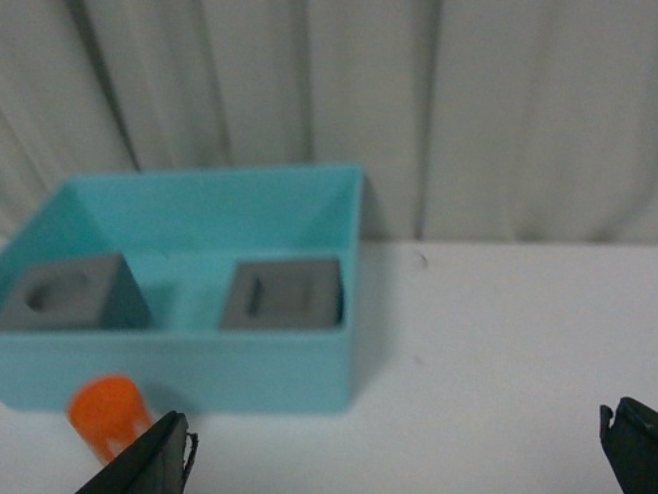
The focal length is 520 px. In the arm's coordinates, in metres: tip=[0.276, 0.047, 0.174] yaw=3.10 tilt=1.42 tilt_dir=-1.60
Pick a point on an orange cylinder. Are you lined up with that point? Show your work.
Orange cylinder: pixel (108, 416)
Spot straight below the gripper: below the picture
Offset right in the picture ~ -0.167 m
Offset up in the picture ~ 0.146 m
Picture right, in the arm's axes = (cos(yaw), sin(yaw)) = (cos(3.10), sin(3.10)) = (-0.999, 0.042)
Picture up, in the arm's axes = (-sin(yaw), cos(yaw)) = (-0.042, -0.999)
Move = offset right * picture right + offset up * picture up = -0.167 * (-0.999, 0.042) + 0.146 * (-0.042, -0.999) = (0.161, -0.153) m
New position = tip + move = (0.276, 0.047) + (0.161, -0.153) = (0.437, -0.106) m
Length of the move = sqrt(0.161**2 + (-0.153)**2) = 0.222 m
Lined up (within 0.02 m)? 0.222 >= 0.02, so no
